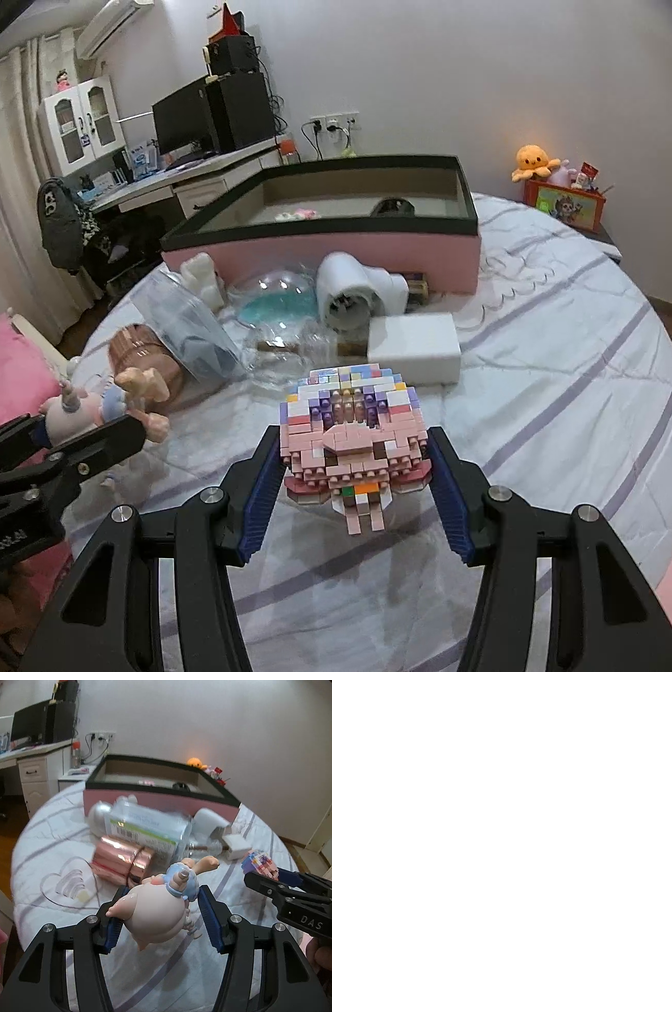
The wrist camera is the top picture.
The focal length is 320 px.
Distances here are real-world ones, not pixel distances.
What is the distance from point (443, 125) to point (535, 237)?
1.164 meters

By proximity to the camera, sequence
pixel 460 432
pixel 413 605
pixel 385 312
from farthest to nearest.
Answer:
1. pixel 385 312
2. pixel 460 432
3. pixel 413 605

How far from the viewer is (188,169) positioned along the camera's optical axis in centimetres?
113.7

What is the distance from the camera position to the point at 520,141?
0.978 meters

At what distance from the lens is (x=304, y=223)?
22.2cm

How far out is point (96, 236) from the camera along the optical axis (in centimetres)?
137.0

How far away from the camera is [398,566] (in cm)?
10.0

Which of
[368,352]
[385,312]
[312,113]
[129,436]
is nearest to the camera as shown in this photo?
[129,436]

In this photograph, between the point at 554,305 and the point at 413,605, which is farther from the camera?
the point at 554,305

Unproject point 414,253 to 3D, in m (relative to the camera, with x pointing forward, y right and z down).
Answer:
(0.213, 0.053, -0.058)

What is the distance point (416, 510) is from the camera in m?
0.116

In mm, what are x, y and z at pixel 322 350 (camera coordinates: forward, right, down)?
(177, -7, 8)

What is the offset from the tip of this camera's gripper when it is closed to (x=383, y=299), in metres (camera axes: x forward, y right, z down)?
(0.060, 0.020, -0.065)

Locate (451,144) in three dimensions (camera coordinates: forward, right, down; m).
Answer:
(1.126, 0.482, -0.830)

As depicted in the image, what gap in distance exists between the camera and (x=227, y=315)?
248mm

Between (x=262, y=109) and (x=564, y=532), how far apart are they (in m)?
1.640

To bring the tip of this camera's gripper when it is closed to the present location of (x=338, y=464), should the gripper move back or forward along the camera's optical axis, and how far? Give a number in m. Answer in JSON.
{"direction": "back", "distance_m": 0.032}

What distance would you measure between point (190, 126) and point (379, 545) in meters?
1.904

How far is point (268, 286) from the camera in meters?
0.249

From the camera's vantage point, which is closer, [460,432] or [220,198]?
[460,432]

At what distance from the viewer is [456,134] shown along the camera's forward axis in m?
1.088

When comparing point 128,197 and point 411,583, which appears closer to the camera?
point 411,583

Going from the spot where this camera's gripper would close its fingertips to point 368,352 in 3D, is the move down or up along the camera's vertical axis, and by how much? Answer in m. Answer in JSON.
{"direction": "up", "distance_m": 0.035}

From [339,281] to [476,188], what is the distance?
1.361 m

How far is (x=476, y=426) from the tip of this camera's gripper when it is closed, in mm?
62

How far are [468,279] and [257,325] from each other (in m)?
0.154

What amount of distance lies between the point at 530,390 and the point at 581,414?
3.3cm
